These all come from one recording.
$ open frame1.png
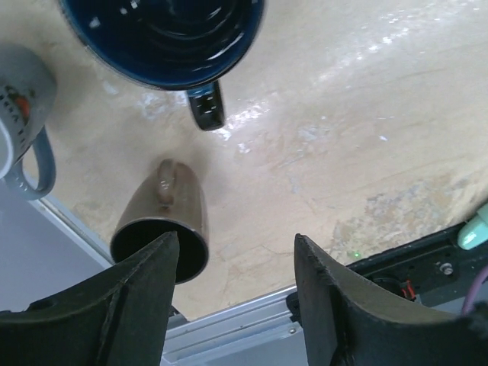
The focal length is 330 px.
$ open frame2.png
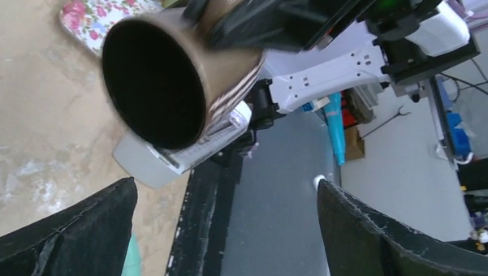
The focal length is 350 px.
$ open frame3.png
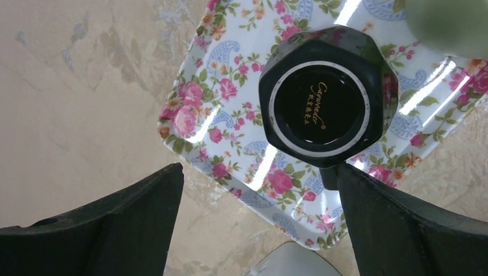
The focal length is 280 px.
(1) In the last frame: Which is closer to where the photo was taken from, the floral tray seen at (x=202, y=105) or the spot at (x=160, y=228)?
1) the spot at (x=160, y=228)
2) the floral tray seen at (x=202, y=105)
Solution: 1)
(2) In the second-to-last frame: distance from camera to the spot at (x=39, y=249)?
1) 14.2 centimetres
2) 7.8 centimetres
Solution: 2)
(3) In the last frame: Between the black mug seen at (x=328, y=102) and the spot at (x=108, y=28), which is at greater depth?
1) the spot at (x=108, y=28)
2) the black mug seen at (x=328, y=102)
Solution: 1)
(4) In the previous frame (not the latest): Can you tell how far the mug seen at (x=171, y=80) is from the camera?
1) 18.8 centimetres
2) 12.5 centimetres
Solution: 1)
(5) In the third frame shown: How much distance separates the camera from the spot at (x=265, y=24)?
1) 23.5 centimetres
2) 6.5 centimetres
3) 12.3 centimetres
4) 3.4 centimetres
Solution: 1)
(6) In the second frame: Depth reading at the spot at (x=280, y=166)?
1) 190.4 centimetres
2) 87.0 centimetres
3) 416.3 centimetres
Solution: 2)
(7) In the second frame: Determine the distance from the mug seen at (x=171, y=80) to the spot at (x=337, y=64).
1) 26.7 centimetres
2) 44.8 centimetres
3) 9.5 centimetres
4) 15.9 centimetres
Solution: 2)
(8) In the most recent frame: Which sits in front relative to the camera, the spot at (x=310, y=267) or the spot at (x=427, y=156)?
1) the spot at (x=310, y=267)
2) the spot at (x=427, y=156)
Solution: 2)
